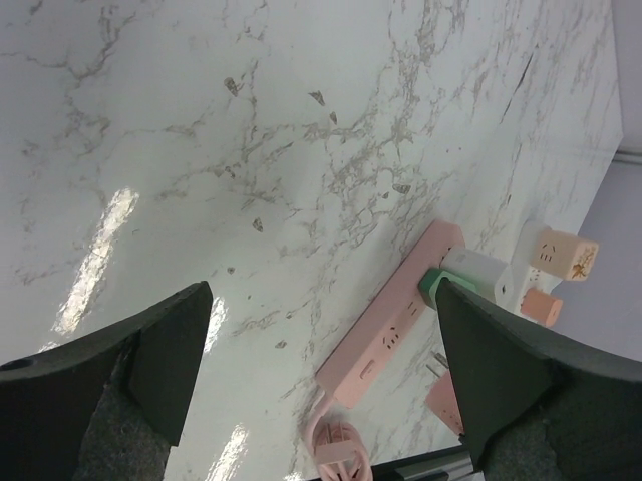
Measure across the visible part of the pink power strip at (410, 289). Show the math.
True size ≈ 19.8 cm
Edge pixels: (331, 395), (458, 227)
Apparent size = sqrt((458 - 331)^2 + (395 - 227)^2) = 211 px
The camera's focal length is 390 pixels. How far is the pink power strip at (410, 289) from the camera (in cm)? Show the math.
Depth = focal length * true size / apparent size = 390 * 19.8 / 211 = 36.6 cm
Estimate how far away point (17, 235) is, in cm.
17.0
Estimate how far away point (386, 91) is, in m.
0.296
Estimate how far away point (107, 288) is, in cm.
20.3
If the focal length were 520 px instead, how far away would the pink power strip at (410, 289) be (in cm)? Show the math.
Depth = focal length * true size / apparent size = 520 * 19.8 / 211 = 48.8 cm
